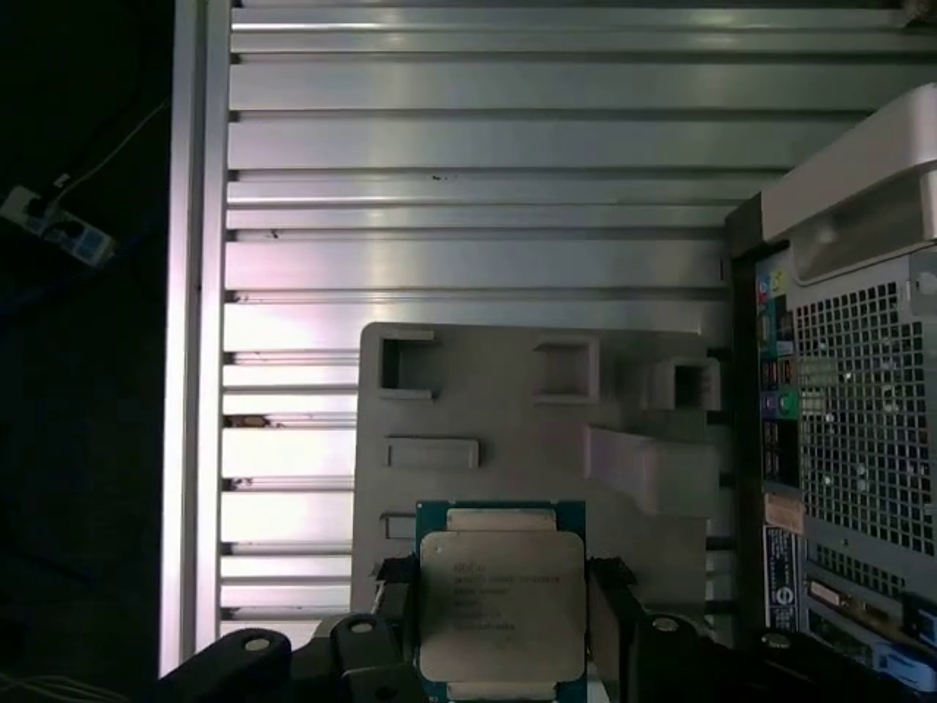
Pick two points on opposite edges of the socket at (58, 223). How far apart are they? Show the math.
True span ≈ 7.1 cm
Edge pixels: (49, 242), (66, 211)
Apparent span = sqrt((66 - 49)^2 + (242 - 211)^2) = 35 px
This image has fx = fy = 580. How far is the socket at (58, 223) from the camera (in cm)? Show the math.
Depth = focal length * true span / apparent span = 580 * 7.1 / 35 = 117.7 cm
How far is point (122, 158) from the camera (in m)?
1.21
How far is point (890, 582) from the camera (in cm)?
24.4
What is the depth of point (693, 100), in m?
0.38
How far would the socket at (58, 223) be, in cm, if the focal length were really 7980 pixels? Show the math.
Depth = focal length * true span / apparent span = 7980 * 7.1 / 35 = 1618.8 cm
